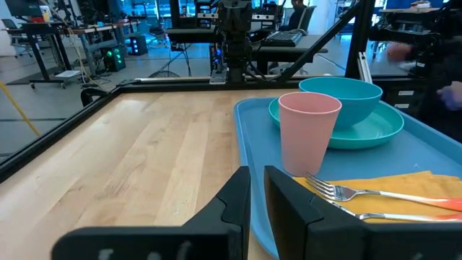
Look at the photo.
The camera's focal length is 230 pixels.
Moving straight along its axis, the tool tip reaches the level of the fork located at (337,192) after 16.8 cm.
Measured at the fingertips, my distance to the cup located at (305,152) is 23.9 cm.
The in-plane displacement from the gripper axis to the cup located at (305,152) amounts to 9.2 cm right and 8.4 cm down.
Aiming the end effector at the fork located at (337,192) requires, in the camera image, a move down.
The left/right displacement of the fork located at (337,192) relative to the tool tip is 12.8 cm right.
